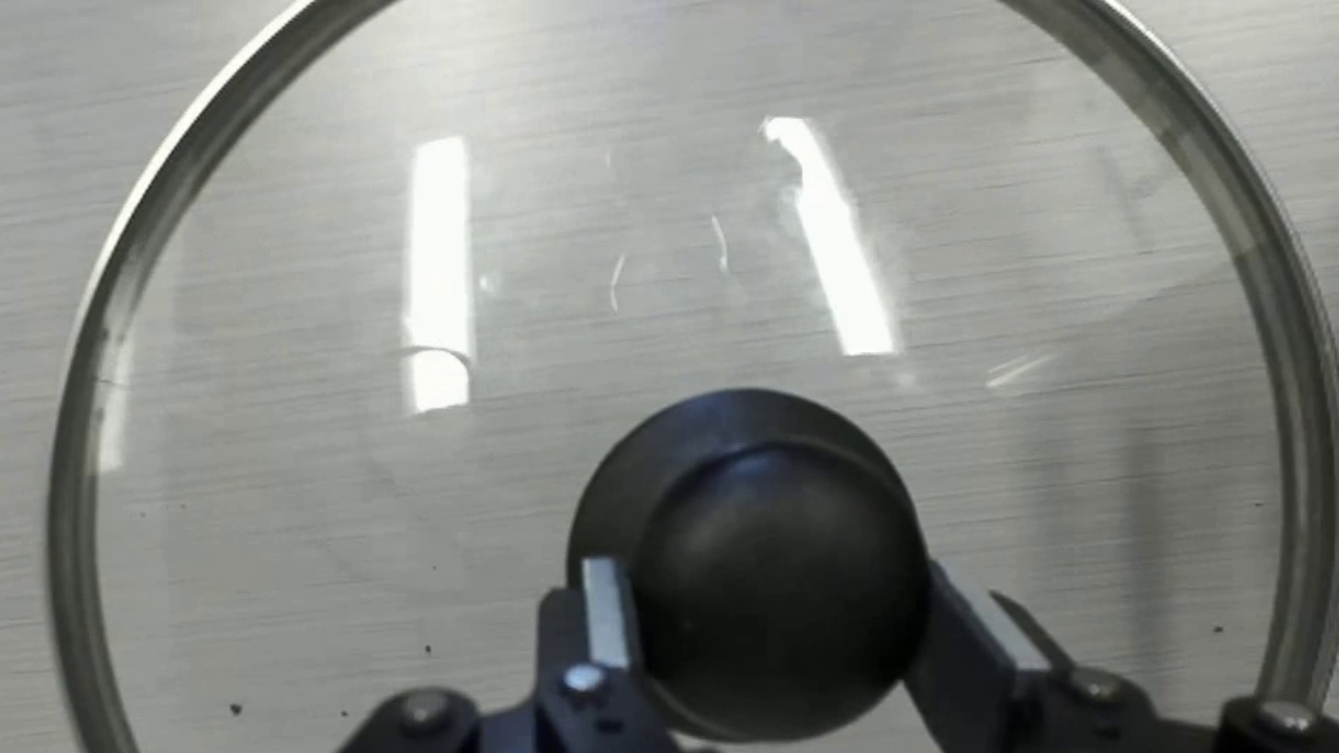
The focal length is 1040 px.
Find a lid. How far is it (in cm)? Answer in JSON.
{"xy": [566, 214], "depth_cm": 35.3}
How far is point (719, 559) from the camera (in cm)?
15.6
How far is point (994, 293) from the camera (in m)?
0.347
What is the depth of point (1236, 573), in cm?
35.7
